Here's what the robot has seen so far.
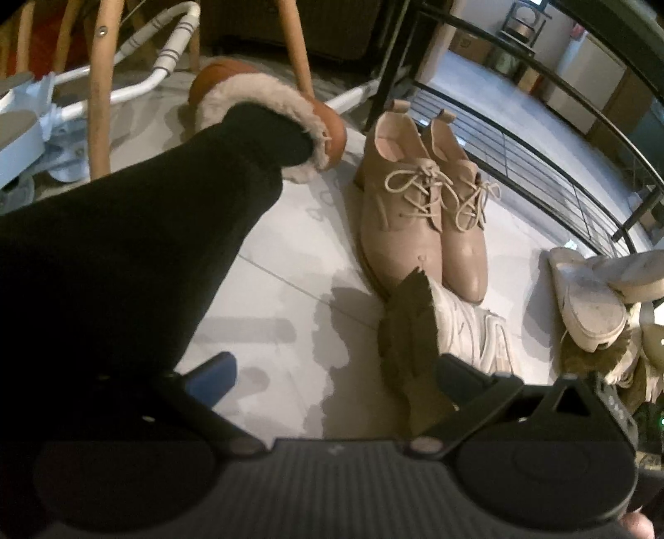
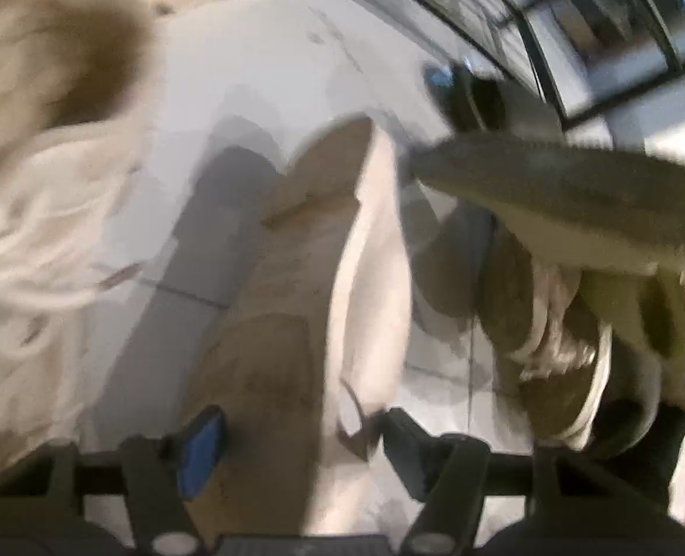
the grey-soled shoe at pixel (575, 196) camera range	10.0 in.
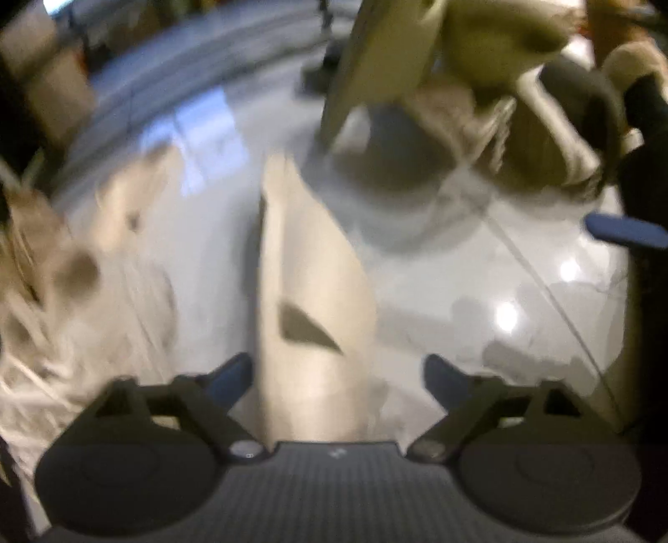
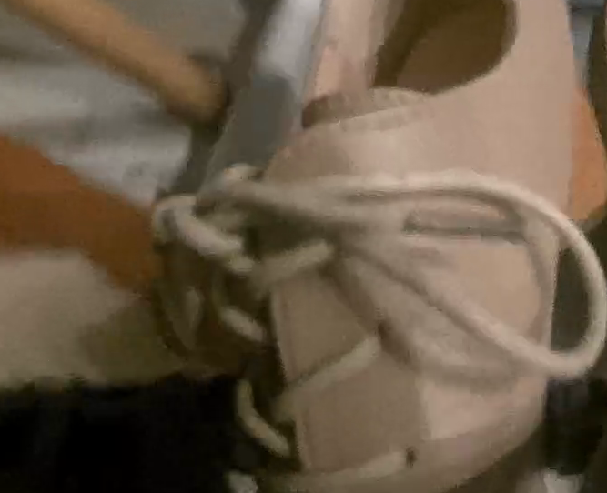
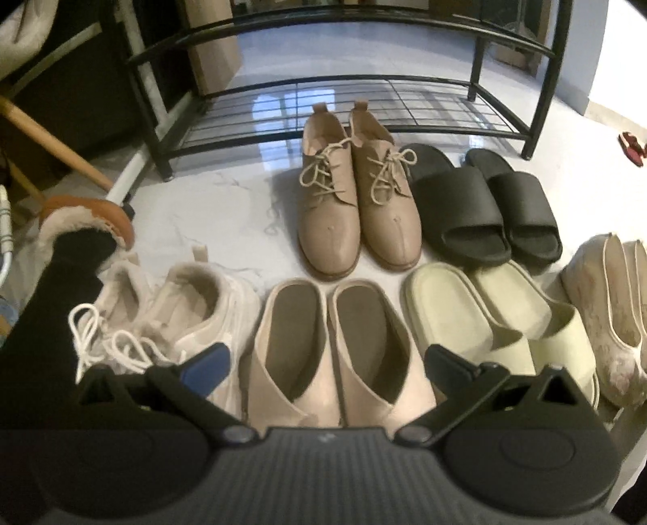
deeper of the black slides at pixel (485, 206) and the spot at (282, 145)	The spot at (282, 145).
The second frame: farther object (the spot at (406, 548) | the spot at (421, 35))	The spot at (421, 35).
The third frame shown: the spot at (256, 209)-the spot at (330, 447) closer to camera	The spot at (330, 447).
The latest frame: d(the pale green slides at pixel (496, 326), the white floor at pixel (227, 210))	16.5 in.
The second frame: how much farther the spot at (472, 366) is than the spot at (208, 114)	3.5 in.
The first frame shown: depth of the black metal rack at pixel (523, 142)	25.2 in.
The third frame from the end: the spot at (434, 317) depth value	8.7 in.
